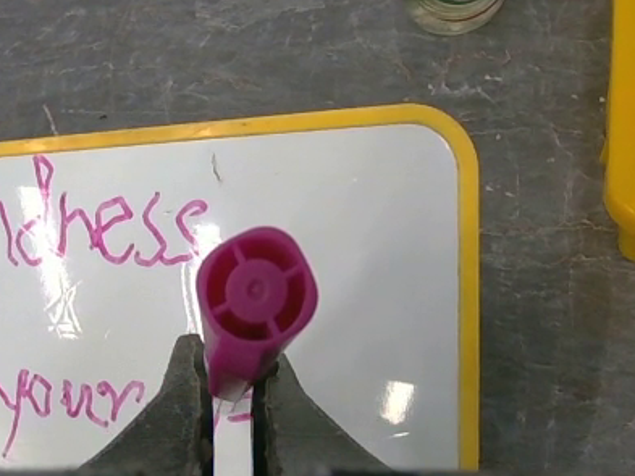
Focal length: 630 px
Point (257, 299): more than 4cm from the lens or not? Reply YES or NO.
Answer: YES
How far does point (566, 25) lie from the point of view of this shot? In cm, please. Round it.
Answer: roughly 38cm
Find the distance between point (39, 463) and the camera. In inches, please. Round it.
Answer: roughly 10in
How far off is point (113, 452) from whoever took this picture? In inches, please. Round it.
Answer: roughly 3in
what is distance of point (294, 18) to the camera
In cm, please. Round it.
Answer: roughly 44cm
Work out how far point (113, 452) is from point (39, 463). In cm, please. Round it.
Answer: roughly 19cm
